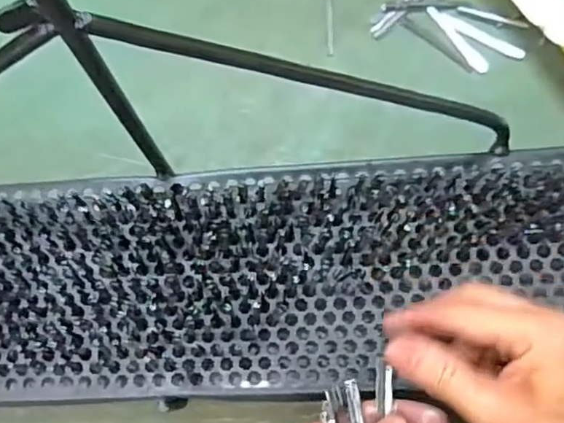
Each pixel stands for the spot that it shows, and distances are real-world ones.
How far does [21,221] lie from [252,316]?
0.534 ft

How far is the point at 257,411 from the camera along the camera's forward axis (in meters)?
0.389

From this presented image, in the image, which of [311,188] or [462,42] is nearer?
[311,188]

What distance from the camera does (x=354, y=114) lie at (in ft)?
1.519

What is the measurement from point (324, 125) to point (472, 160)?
132 mm

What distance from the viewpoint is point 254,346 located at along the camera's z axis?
1.131ft

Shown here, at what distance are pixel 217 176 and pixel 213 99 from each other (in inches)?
3.92

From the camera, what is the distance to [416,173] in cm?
36.5

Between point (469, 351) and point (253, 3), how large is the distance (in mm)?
316

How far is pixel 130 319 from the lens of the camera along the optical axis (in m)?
0.351

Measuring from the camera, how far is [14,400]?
34.2cm

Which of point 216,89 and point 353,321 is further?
point 216,89

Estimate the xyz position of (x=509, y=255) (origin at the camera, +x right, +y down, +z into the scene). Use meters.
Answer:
(0.137, 0.029, 0.351)

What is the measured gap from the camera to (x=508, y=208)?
0.356 meters

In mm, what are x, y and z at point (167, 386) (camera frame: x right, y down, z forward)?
(-70, 108, 336)

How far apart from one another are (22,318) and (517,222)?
1.024 feet

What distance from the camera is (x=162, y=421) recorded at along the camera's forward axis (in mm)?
394

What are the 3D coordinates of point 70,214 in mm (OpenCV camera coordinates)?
(-137, 3, 367)

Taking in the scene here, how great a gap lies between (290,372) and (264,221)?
3.77 inches

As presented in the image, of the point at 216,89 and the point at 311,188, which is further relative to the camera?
the point at 216,89

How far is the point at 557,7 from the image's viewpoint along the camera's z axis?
1.427 feet
